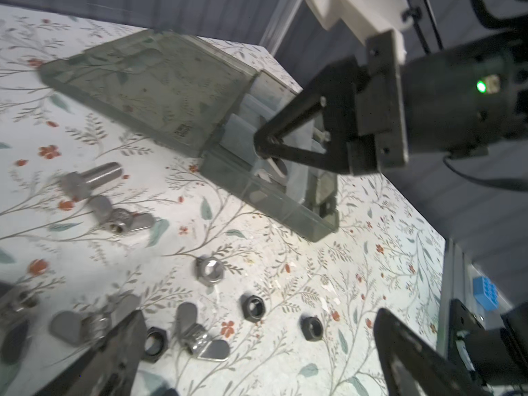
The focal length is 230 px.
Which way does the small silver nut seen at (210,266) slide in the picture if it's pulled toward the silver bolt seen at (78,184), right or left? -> Left
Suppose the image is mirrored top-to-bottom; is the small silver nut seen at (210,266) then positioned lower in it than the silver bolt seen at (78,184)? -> No
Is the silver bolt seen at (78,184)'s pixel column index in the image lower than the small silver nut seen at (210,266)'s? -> Yes
